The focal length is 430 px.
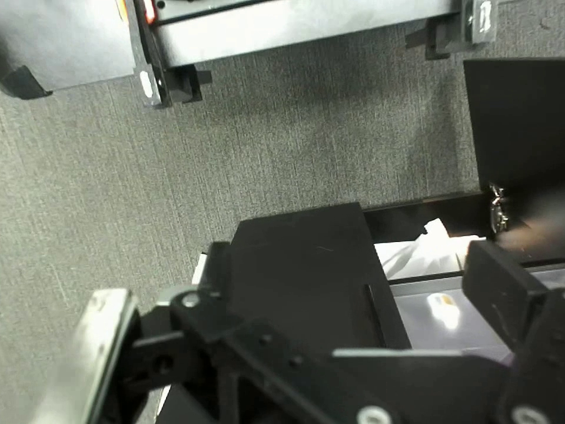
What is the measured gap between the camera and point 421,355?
10.0 cm

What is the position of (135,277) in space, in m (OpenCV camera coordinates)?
(-0.454, 0.203, 1.326)

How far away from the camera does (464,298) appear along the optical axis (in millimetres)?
690

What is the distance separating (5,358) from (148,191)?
2.800ft

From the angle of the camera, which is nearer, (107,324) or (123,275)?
(107,324)

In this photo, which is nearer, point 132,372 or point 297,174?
point 132,372

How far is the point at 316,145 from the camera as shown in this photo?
1.137 meters

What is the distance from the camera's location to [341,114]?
110.6cm

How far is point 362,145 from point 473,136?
0.896 ft

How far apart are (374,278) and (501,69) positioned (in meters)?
0.454

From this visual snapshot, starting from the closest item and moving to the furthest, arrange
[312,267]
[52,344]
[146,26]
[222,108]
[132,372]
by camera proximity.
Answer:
[132,372]
[146,26]
[312,267]
[222,108]
[52,344]

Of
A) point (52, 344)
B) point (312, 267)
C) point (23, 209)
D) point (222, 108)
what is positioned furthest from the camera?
point (52, 344)

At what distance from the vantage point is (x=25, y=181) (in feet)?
4.132

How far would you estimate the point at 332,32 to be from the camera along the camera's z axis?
372 millimetres

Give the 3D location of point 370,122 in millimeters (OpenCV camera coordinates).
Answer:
(224, -227, 1106)

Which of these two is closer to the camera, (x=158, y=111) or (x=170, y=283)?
(x=158, y=111)

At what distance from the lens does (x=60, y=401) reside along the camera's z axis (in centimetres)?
8.1

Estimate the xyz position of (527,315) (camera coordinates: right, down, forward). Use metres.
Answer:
(0.072, 0.031, 0.129)

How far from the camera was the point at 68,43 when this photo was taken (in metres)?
0.393

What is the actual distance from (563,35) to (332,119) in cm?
56.0

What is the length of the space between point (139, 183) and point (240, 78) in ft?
1.366

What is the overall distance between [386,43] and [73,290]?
46.07 inches

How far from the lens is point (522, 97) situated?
0.730m
